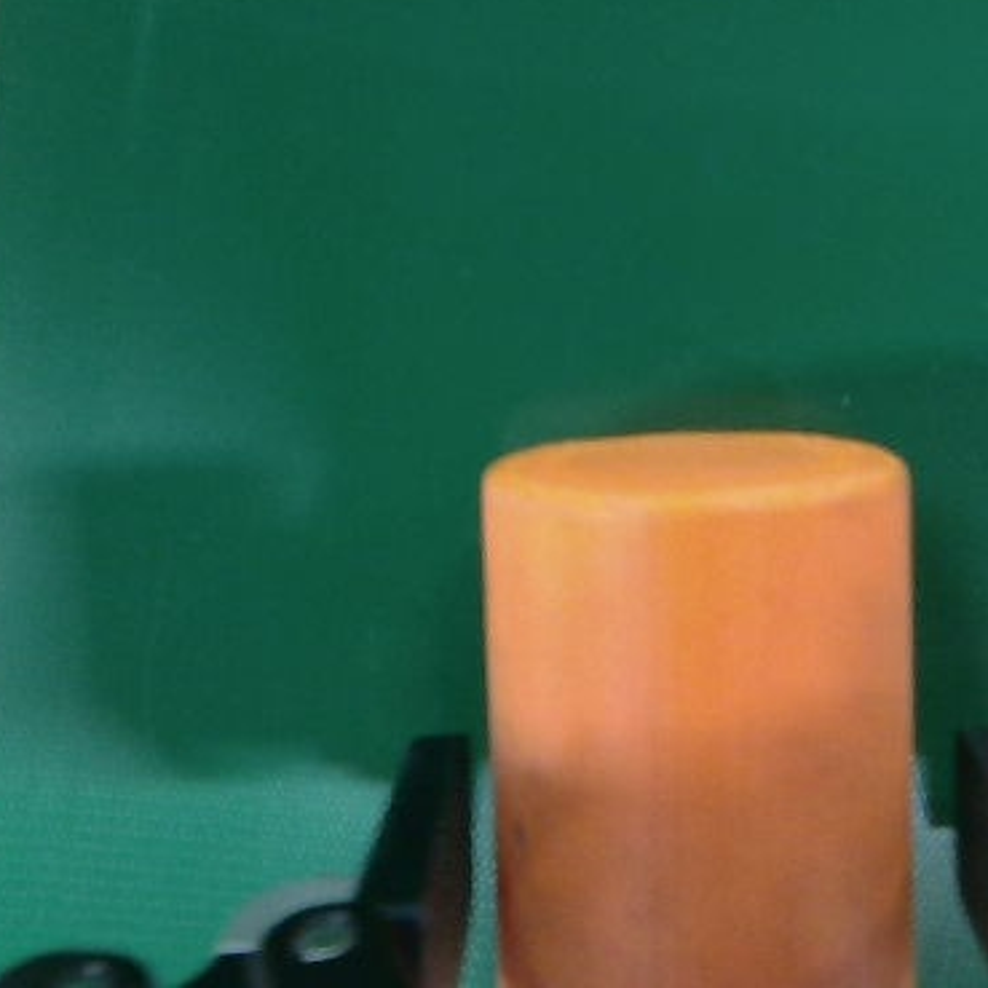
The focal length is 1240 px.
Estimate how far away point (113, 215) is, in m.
0.150
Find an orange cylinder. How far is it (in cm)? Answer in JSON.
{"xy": [697, 593], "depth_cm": 11.9}
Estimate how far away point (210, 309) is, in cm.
15.2
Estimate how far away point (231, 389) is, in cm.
15.2
